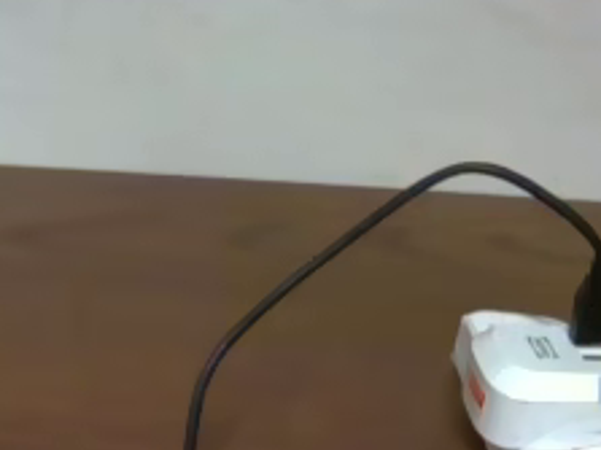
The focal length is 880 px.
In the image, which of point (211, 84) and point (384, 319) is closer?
point (384, 319)

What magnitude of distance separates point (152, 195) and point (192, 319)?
0.15 m

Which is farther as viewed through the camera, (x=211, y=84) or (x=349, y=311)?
(x=211, y=84)

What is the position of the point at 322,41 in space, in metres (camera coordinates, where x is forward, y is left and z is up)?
(0.590, -0.012, 0.118)

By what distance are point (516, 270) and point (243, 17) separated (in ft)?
0.77

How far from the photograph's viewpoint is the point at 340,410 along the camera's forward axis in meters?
0.39

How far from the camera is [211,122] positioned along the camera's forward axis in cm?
60.8

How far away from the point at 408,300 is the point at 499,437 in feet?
0.45

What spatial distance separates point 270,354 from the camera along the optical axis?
421 millimetres

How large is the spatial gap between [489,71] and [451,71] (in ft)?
0.08

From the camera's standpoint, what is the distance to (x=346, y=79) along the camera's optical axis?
60.2 cm

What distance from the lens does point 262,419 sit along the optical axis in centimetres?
37.5

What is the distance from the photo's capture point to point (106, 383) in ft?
1.26

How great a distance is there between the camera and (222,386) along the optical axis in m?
0.40

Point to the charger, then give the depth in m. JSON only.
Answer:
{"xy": [195, 408], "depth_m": 0.366}

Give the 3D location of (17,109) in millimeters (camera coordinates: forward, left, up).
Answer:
(597, 195, 79)

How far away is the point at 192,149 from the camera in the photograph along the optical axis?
2.020 feet

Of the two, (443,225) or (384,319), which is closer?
(384,319)
